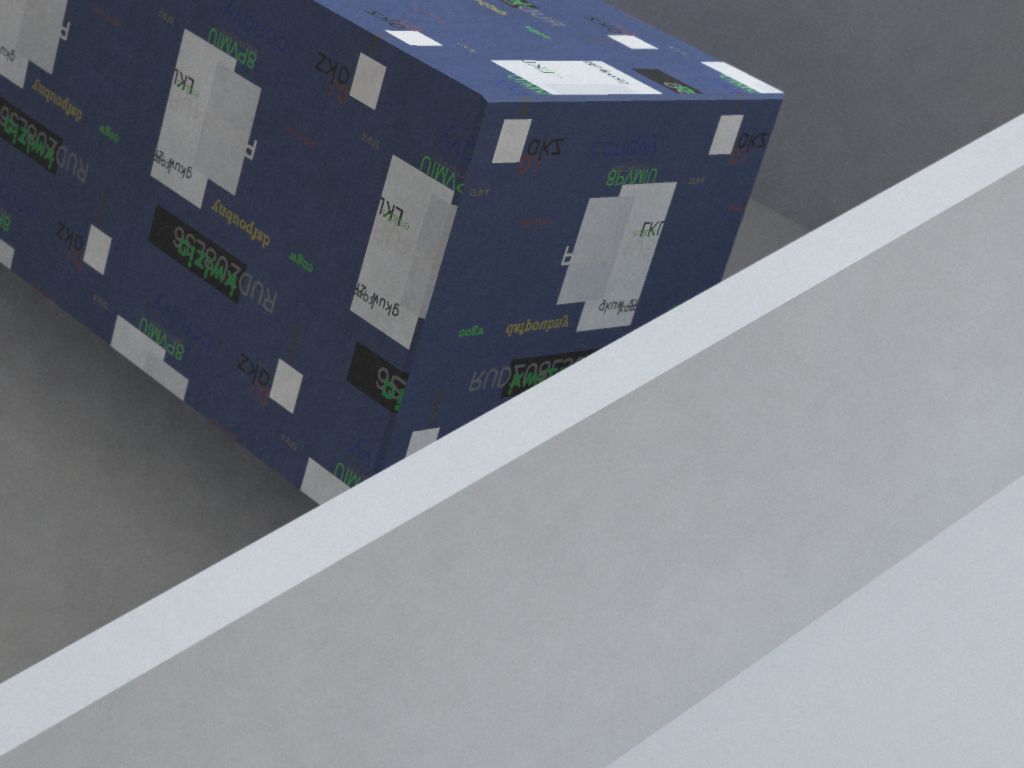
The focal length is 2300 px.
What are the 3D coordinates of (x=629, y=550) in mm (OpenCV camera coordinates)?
(17, 25, 339)

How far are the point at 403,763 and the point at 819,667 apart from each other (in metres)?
0.090

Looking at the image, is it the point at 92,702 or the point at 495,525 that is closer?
the point at 92,702

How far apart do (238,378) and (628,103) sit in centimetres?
7.9

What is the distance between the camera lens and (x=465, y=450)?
12.15 inches

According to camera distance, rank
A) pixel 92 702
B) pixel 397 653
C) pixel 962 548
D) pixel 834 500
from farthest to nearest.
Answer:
pixel 962 548 → pixel 834 500 → pixel 397 653 → pixel 92 702

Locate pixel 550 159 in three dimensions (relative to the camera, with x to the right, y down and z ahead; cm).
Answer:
(0.6, -3.5, 35.3)

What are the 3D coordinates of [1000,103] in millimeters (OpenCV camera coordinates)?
(92, -53, 430)

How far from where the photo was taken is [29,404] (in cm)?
43.2

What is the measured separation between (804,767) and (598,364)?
3.28 inches

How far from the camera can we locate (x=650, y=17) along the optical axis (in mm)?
493

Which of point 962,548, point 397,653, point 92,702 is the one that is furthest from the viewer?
point 962,548

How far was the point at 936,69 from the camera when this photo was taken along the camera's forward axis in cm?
43.9

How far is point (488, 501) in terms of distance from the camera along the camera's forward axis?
30.8 centimetres

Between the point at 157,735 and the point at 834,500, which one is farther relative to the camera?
the point at 834,500

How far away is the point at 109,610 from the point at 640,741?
92 millimetres

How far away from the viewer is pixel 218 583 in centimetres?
28.7

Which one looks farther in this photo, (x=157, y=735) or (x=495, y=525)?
(x=495, y=525)

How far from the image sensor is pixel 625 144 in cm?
36.5

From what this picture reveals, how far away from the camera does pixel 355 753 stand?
31.3 cm

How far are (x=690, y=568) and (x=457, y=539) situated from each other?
0.195ft

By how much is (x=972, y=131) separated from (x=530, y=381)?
115 millimetres

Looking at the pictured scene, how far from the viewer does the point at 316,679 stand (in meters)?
0.299
